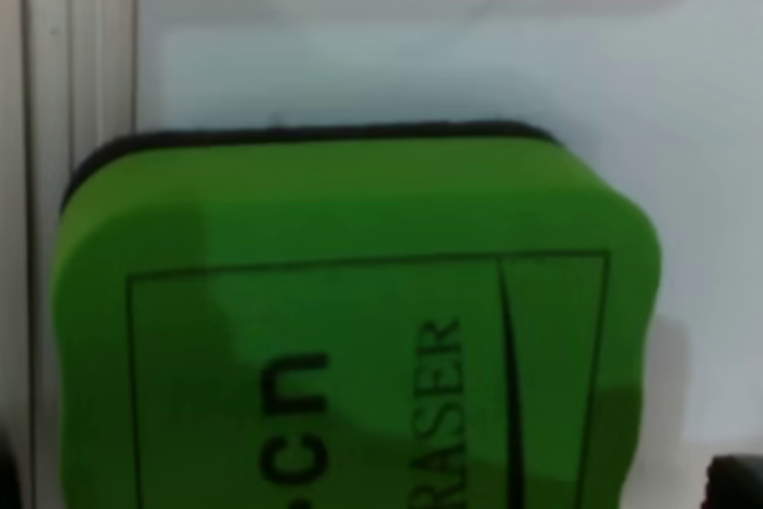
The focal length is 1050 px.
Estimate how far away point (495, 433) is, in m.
0.099
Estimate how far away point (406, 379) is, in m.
0.095
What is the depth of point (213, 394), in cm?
9.3
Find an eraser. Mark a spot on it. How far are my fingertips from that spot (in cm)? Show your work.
Where the fingertips would meet: at (361, 495), depth: about 12.4 cm
Eraser: at (357, 389), depth: about 9.5 cm
Ahead = object depth - fingertip depth = 9.5 - 12.4 = -2.9 cm
Right of the fingertips: about -0.1 cm
Down from the fingertips: about -1.6 cm
Straight-line distance = sqrt(ahead^2 + right^2 + down^2) = sqrt((-2.9)^2 + (-0.1)^2 + (-1.6)^2) = 3.3 cm
